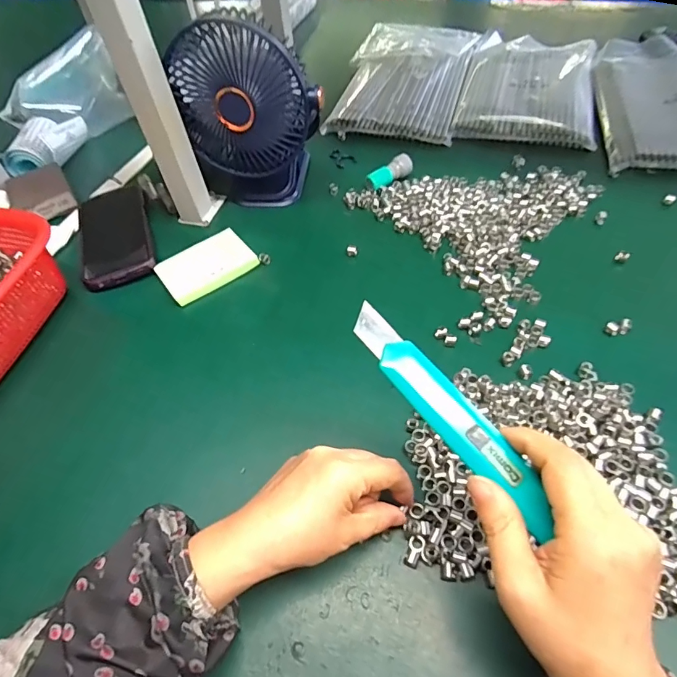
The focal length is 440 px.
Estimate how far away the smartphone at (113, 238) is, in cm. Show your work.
Edges: (118, 188), (117, 287)
Actual size parallel to the image plane ~ 11.7 cm
Apparent size = sqrt((118 - 117)**2 + (287 - 188)**2) = 99 px
Depth = focal length * actual size / apparent size = 440 * 11.7 / 99 = 52.0 cm
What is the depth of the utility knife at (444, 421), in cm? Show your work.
Edges: (358, 316), (553, 524)
Actual size parallel to the image plane ~ 15.2 cm
Apparent size = sqrt((553 - 358)**2 + (524 - 316)**2) = 285 px
Depth = focal length * actual size / apparent size = 440 * 15.2 / 285 = 23.5 cm
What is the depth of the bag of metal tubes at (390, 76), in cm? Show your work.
Edges: (321, 132), (480, 36)
Actual size parallel to the image plane ~ 29.3 cm
Apparent size = sqrt((480 - 321)**2 + (132 - 36)**2) = 186 px
Depth = focal length * actual size / apparent size = 440 * 29.3 / 186 = 69.3 cm
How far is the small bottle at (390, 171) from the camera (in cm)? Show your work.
Edges: (371, 186), (412, 160)
Actual size parallel to the image plane ~ 6.0 cm
Apparent size = sqrt((412 - 371)**2 + (186 - 160)**2) = 49 px
Depth = focal length * actual size / apparent size = 440 * 6.0 / 49 = 53.9 cm
